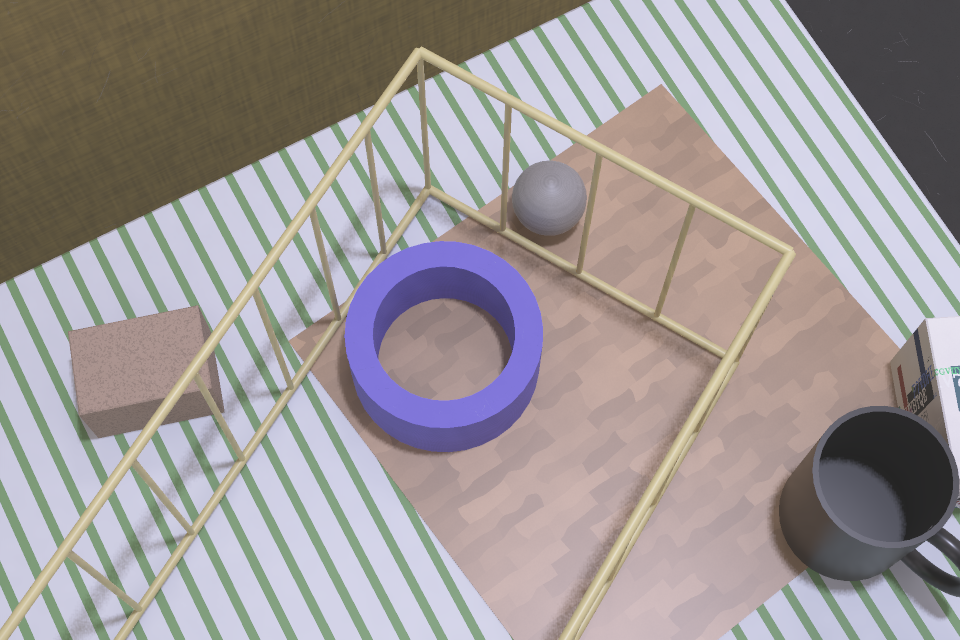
Point (x=391, y=413) closer than point (x=356, y=71)? (Y/N) Y
please estimate depth for the box at (x=141, y=370)
Answer in a sentence. The box at (x=141, y=370) has a depth from the camera of 799 mm.
depth from camera for point (x=451, y=637)
Answer in a sentence. By my estimate, point (x=451, y=637) is 797 mm from the camera.
What's the length of the vector from the ball at (x=549, y=198) to the box at (x=141, y=370)? Answer in a sentence. The direct distance between the ball at (x=549, y=198) and the box at (x=141, y=370) works out to 241 mm.
